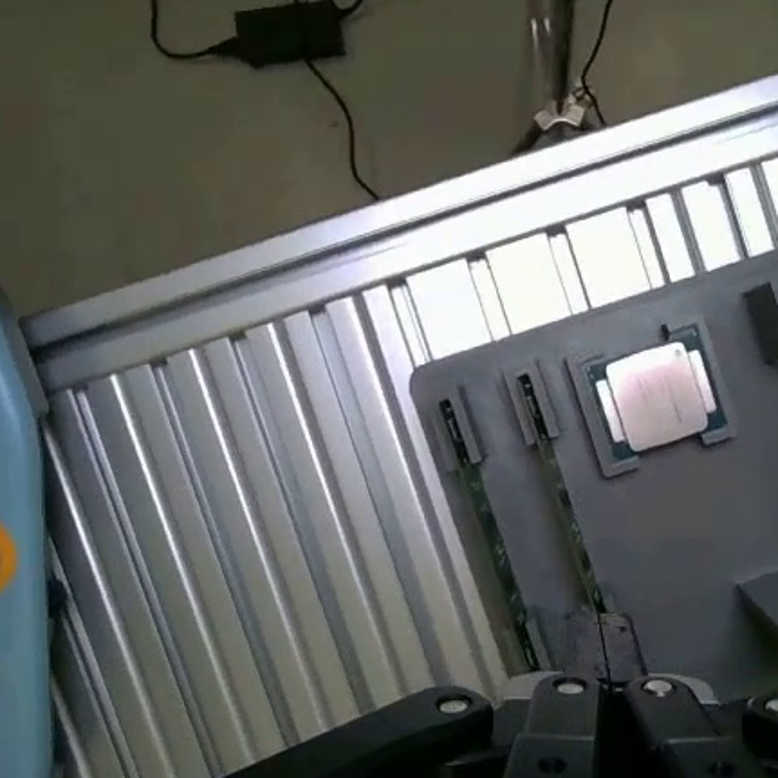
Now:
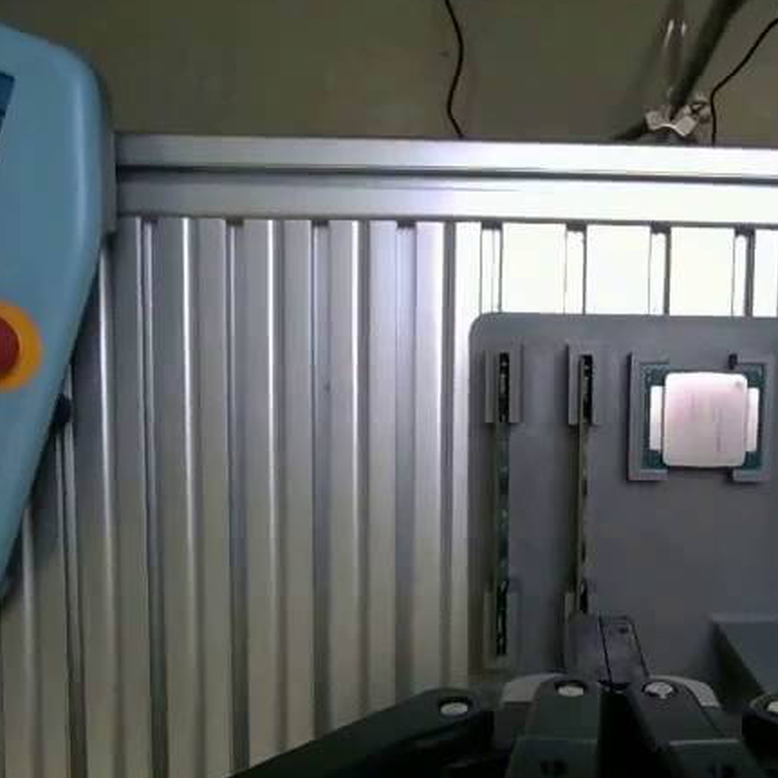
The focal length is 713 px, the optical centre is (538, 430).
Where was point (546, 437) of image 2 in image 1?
[515, 464]
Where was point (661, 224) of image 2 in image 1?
[555, 226]
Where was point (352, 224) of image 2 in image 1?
[267, 327]
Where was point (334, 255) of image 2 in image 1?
[260, 360]
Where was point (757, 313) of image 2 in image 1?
[675, 277]
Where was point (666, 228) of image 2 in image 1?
[562, 228]
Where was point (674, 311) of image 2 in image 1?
[595, 303]
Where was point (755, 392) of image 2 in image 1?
[696, 354]
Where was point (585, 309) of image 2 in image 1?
[511, 330]
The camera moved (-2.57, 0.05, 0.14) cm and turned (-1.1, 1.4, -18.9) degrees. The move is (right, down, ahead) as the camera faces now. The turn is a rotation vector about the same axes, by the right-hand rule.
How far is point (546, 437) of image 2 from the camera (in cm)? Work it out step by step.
In image 1: (515, 464)
Lens distortion: small
With the camera's turn undone = (515, 464) rotated by (1.1, -1.4, 18.9) degrees = (490, 438)
Shift in x = 490 − 546 = -56 px
Pixels from centre = 490 − 538 = -48 px
Depth = (focal length × move right − pixels from centre × move ahead) ÷ shift = (713 × (-2.57) − (-48) × 0.14) ÷ (-56) = (-1832.41 − (-6.72)) ÷ (-56) = -1825.69 ÷ (-56) = 32.6 cm
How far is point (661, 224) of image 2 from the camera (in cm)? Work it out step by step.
In image 1: (555, 226)
Lens distortion: small
With the camera's turn undone = (555, 226) rotated by (1.1, -1.4, 18.9) degrees = (606, 225)
Shift in x = 606 − 661 = -55 px
Pixels from centre = 606 − 538 = 68 px
Depth = (focal length × move right − pixels from centre × move ahead) ÷ shift = (713 × (-2.57) − 68 × 0.14) ÷ (-55) = (-1832.41 − 9.52) ÷ (-55) = -1841.93 ÷ (-55) = 33.5 cm
